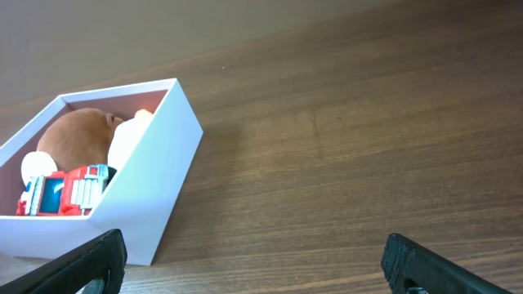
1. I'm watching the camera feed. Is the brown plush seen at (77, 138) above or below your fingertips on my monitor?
above
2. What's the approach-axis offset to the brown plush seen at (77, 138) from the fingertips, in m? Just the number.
0.210
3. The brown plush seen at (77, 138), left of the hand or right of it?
left
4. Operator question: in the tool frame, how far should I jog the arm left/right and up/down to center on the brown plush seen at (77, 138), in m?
0.214 left / 0.048 down
